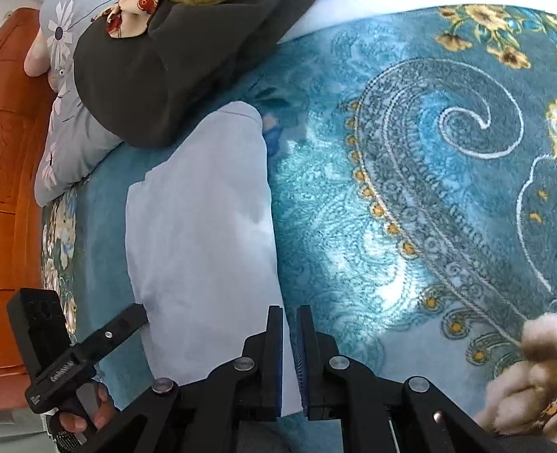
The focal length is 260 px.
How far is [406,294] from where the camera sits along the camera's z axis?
0.501 ft

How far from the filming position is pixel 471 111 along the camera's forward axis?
13.9 cm

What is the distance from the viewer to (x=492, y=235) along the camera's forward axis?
12.8cm

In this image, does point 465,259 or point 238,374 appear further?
point 465,259

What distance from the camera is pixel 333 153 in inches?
7.45

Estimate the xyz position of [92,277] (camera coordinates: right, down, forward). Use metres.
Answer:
(-0.333, 0.083, 0.374)

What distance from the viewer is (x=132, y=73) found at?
0.744 feet

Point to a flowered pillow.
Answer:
[66,124]

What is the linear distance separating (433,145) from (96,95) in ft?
1.234

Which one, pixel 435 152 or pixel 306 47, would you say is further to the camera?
pixel 306 47

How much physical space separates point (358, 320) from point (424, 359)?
56mm

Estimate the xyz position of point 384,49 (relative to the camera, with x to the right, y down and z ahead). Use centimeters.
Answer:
(8.9, -15.6, 17.5)

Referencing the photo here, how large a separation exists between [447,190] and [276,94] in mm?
167

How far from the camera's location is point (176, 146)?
28.0 cm

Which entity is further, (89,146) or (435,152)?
(89,146)

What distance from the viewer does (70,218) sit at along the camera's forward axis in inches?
18.36

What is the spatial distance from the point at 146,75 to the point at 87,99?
4.92 inches

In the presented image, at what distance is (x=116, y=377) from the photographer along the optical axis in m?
0.321
